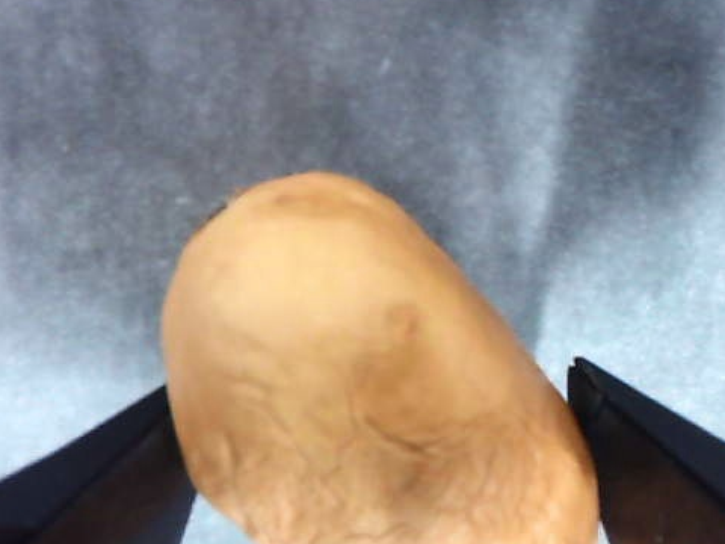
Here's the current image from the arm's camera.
<question>is the brown potato at <382, 411> further away than 5.4 centimetres from cam</question>
<answer>Yes</answer>
<question>Let me know the depth of the spot at <44, 188>.</question>
<answer>13.0 centimetres</answer>
<question>At what distance from the camera does the spot at <550, 537> appear?</question>
<answer>9.5 centimetres</answer>
<question>Range to the spot at <281, 194>?</question>
<answer>9.7 centimetres</answer>
